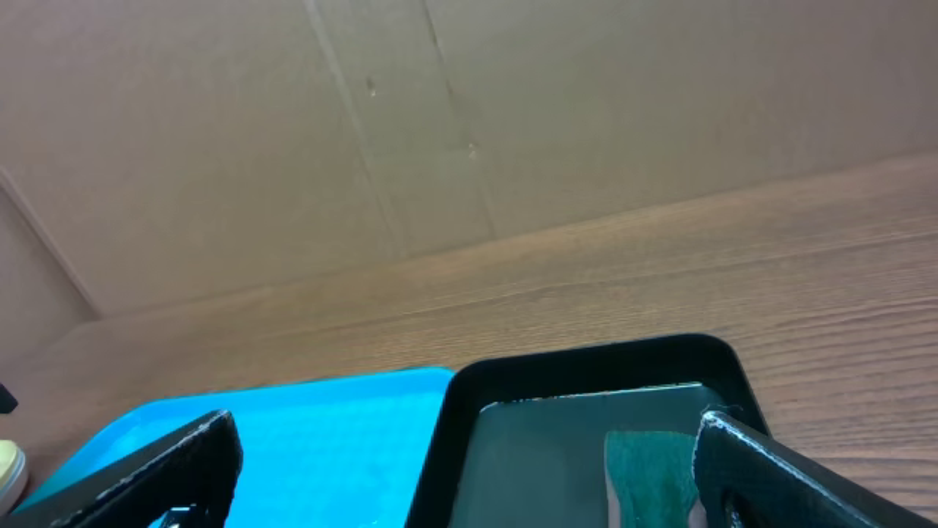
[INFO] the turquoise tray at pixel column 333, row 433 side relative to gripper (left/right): left
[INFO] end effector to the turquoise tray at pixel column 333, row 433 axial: 22.9 centimetres
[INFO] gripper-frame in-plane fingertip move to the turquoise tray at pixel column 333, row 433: 11.2 centimetres left, 22.4 centimetres down
